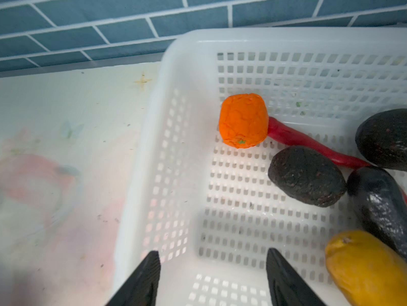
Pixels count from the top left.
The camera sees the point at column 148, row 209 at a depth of 6.0 inches.
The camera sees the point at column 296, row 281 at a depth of 2.6 inches.
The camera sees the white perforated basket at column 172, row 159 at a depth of 7.0 inches.
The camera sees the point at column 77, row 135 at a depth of 11.8 inches.
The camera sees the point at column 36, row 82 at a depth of 13.6 inches.
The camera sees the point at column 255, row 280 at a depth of 8.1 inches.
